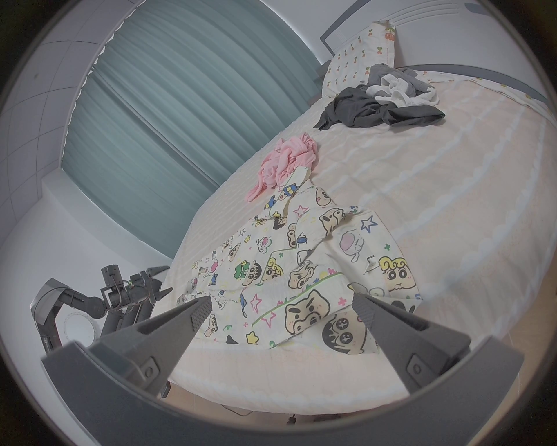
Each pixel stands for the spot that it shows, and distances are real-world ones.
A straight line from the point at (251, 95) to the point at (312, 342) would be 1.690m long.
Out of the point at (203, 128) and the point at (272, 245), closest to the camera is the point at (272, 245).
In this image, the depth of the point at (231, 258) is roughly 0.385m.
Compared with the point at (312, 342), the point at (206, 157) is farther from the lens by 1.312m.
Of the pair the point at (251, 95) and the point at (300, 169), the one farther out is the point at (251, 95).
